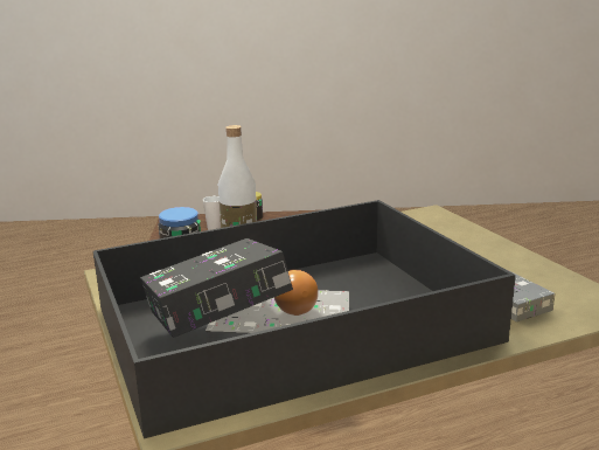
[INFO] spatial distance the box near (216, 285) to the spot at pixel (167, 341): 180 millimetres.
[INFO] the box near (216, 285) range from camera: 978 millimetres.
[INFO] closest to lens, the spot at pixel (124, 297) or the spot at pixel (271, 396): The spot at pixel (271, 396).
[INFO] farthest of the spot at pixel (361, 248) and the spot at pixel (234, 307): The spot at pixel (361, 248).
[INFO] estimated 3D distance, the spot at pixel (234, 307) to the spot at pixel (162, 426): 209 millimetres.
